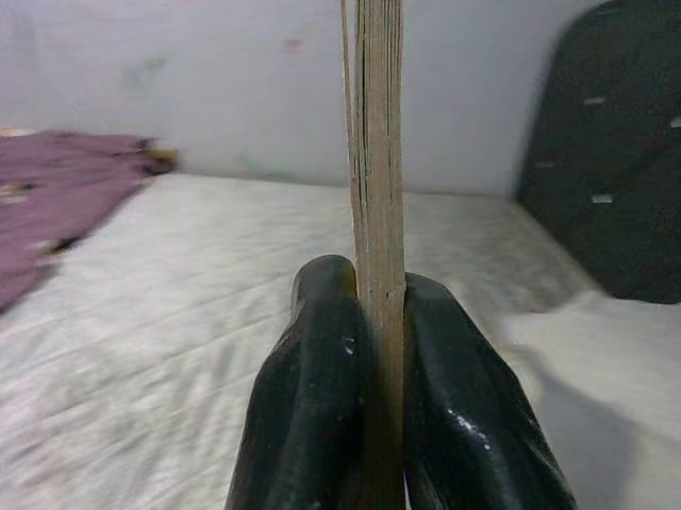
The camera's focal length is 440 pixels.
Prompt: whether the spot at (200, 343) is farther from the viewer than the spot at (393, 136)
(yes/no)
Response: yes

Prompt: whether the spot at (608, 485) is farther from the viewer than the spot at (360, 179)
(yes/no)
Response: yes

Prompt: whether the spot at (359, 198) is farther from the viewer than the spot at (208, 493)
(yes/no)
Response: no

